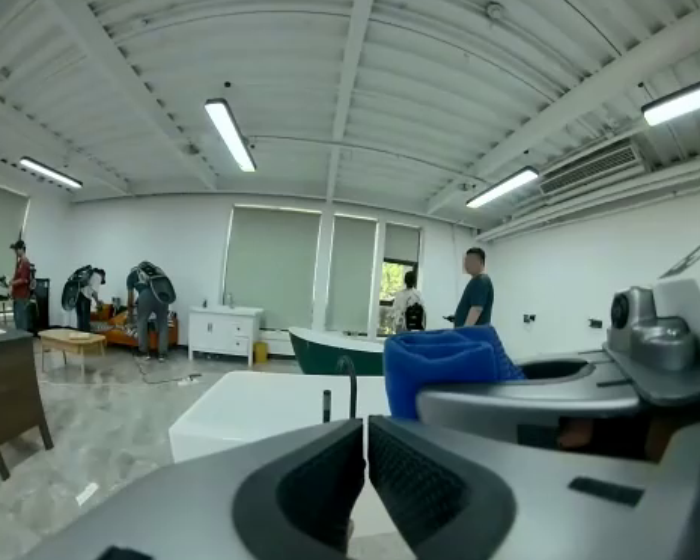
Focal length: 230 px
the blue cloth at 452,366 distance from lens (m):
0.10
the point at 542,289 camera depth (m):
2.86
lens-to-point at 244,402 distance (m):
0.92
more distant of the point at 419,133 / the point at 348,205:
point at 348,205
distance from the point at 542,289 to the blue cloth at 452,366 (m):
4.02
the point at 414,193 depth value (m):
3.64
the point at 410,178 depth estimate (m):
3.19
